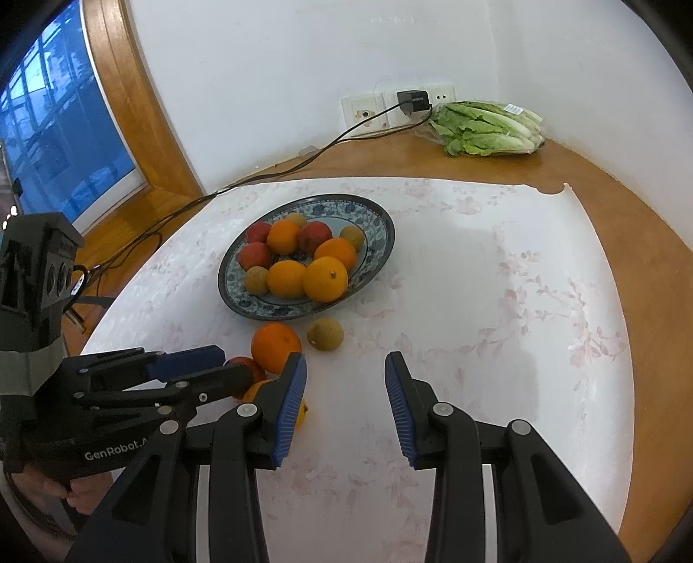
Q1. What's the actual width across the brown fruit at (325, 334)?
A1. 0.024 m.

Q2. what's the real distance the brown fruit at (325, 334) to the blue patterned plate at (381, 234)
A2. 0.113 m.

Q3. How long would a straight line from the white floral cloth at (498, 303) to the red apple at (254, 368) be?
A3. 0.181 m.

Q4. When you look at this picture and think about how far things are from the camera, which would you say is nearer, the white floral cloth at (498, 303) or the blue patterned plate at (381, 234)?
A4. The white floral cloth.

